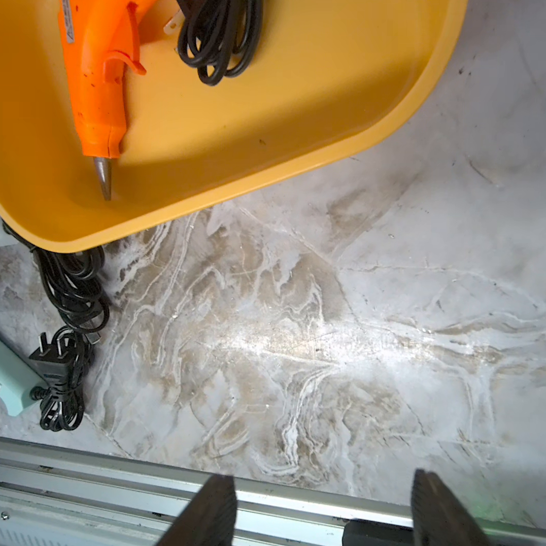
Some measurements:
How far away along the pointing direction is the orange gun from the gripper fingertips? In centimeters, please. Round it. ~15 cm
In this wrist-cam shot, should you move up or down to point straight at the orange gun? up
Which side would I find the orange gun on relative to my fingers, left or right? left
